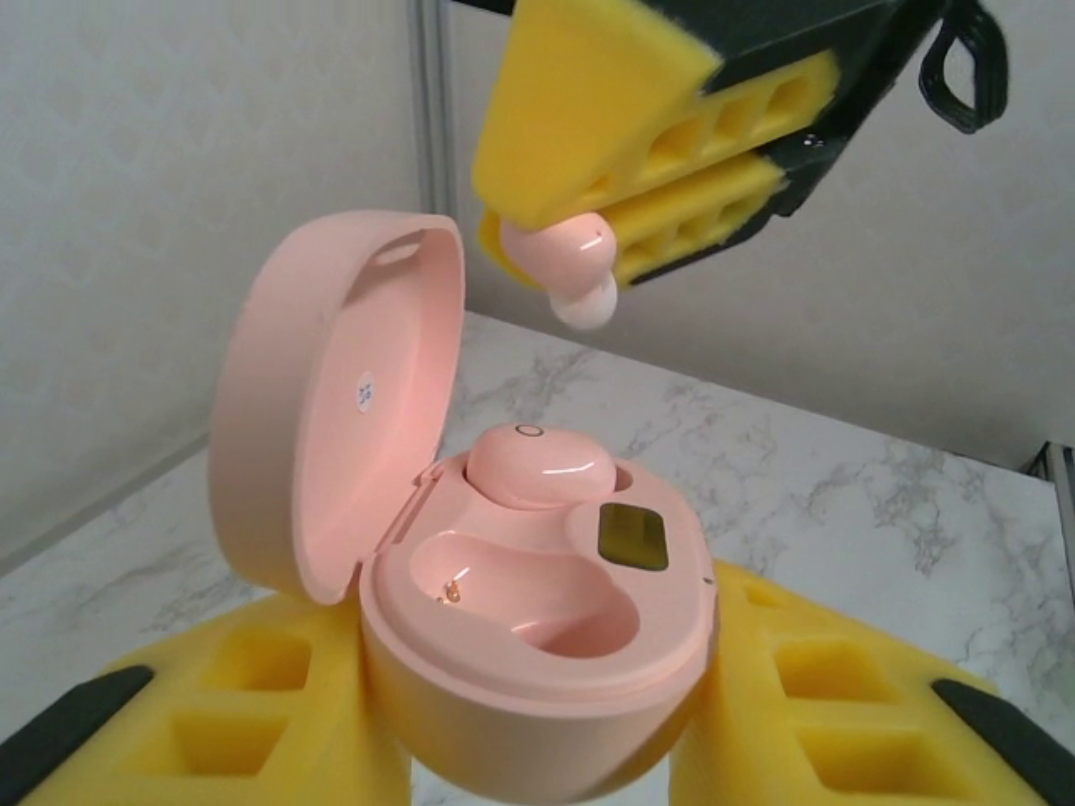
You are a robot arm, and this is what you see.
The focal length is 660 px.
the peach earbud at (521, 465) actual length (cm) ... 2.1
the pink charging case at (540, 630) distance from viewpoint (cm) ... 7.0
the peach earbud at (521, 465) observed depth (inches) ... 3.4
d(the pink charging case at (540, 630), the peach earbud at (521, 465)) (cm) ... 2.3
